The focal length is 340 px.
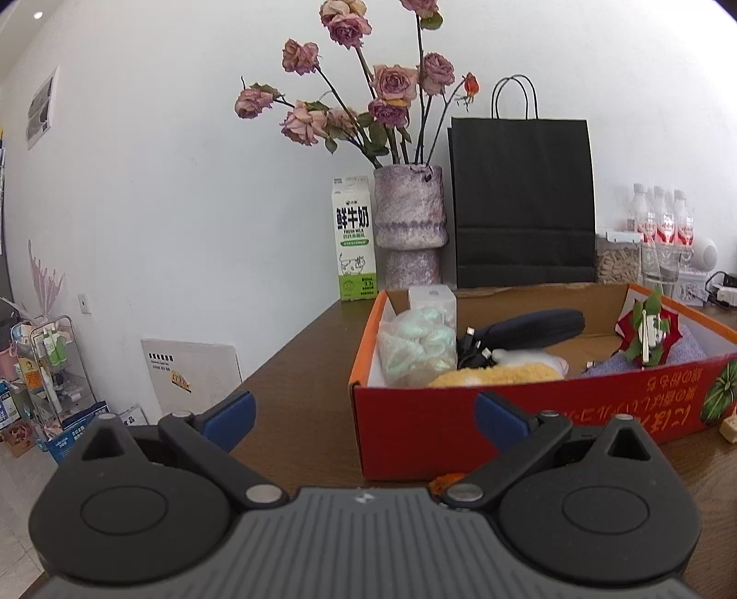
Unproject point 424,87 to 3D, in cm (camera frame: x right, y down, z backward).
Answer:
(9.2, -35.1, -46.2)

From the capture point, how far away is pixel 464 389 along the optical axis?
169 mm

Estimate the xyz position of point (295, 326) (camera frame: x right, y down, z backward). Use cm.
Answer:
(-17.2, 4.5, -82.9)

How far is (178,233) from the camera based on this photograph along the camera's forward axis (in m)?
0.846

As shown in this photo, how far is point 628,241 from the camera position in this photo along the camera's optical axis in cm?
47.9

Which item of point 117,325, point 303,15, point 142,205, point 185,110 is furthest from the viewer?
point 117,325

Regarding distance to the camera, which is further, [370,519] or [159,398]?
[159,398]

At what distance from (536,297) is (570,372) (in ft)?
0.337

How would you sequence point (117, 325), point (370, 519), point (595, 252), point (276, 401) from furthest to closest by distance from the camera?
point (117, 325)
point (595, 252)
point (276, 401)
point (370, 519)

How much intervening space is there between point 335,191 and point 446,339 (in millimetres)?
458

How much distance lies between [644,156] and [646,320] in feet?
1.911

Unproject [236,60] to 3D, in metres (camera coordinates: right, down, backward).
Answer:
(-0.332, -0.633, -0.667)

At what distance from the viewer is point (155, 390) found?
1055 millimetres

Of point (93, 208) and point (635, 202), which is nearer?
point (635, 202)

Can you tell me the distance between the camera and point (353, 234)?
24.77 inches

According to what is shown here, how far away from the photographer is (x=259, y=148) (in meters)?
0.726

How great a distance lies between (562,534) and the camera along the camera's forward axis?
0.041m

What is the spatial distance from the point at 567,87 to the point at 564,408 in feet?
2.306

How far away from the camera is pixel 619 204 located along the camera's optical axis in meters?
0.561

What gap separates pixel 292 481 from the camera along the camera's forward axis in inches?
8.10

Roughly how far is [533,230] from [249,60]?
0.766 meters

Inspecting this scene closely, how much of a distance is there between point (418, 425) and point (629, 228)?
2.196ft

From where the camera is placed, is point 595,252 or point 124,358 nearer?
point 595,252
